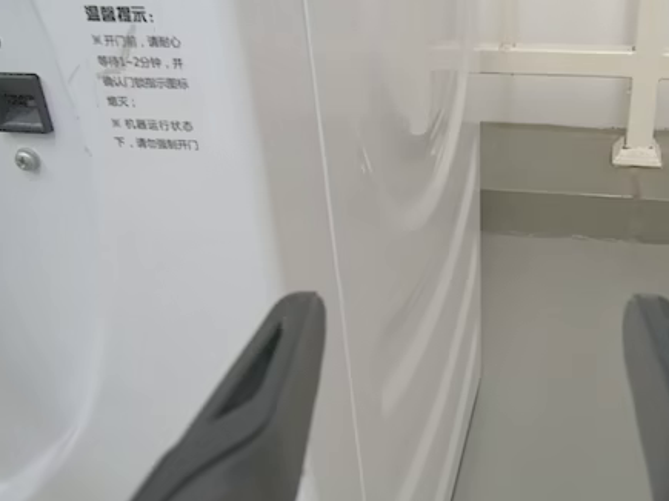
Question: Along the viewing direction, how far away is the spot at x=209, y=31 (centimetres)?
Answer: 23.2 centimetres

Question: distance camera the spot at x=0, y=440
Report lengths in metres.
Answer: 0.393 metres

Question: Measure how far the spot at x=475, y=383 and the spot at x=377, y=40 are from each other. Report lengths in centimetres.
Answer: 53.8 centimetres

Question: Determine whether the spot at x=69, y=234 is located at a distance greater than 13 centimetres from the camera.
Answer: Yep

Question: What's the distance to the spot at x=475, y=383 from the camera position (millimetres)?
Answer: 817 millimetres

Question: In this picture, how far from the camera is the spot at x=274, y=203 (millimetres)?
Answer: 262 millimetres

